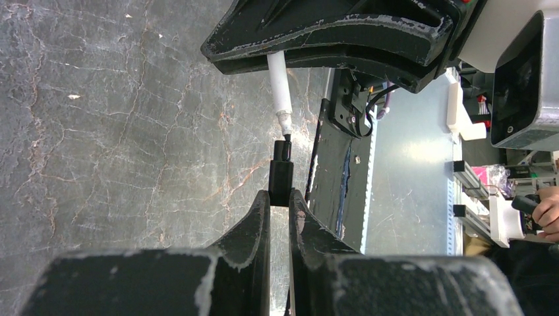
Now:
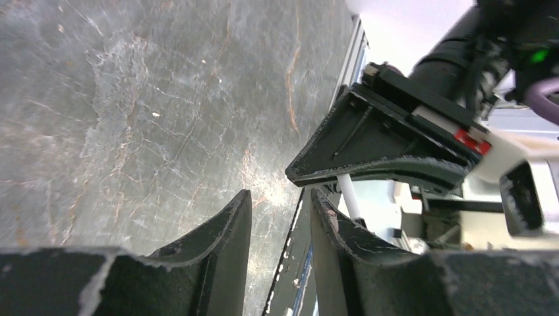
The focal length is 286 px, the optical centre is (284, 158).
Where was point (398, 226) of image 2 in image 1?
[459, 157]
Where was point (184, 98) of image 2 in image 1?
[111, 68]
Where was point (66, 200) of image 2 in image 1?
out of view
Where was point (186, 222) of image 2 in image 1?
[155, 212]
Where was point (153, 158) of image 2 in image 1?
[87, 149]
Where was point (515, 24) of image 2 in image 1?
out of view
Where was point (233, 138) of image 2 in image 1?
[199, 102]
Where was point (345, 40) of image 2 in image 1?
out of view
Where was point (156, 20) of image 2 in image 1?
out of view
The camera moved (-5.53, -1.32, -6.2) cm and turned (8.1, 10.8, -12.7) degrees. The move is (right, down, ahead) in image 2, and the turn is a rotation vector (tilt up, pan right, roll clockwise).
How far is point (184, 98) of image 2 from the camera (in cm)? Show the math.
Same point in image 1: (111, 68)
Lens distortion: small
With the camera's turn undone = (111, 68) rotated by (-8.1, -10.8, 12.7) degrees = (61, 57)
Parallax in x = 61 - 184 = -123 px
Pixels from centre = 61 - 284 = -223 px
Depth = (focal length * move right - pixels from centre * move ahead) / parallax = (286 * (-5.53) - (-223) * (-6.2)) / (-123) = (-1581.58 - 1382.6) / (-123) = -2964.18 / (-123) = 24.1 cm
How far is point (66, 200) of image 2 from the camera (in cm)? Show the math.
Same point in image 1: out of view, so can't triangulate
Depth ≈ 16.8 cm
